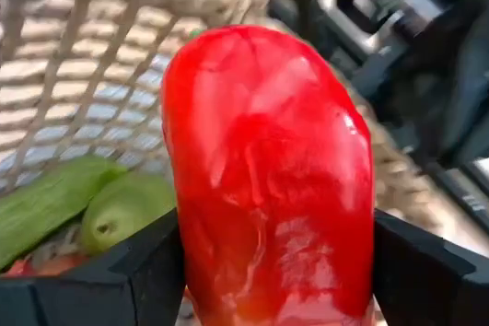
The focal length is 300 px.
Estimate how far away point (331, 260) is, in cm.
7.7
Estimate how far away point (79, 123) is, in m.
0.235
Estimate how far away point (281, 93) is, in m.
0.076
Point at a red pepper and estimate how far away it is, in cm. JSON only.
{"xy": [266, 133], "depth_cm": 7.3}
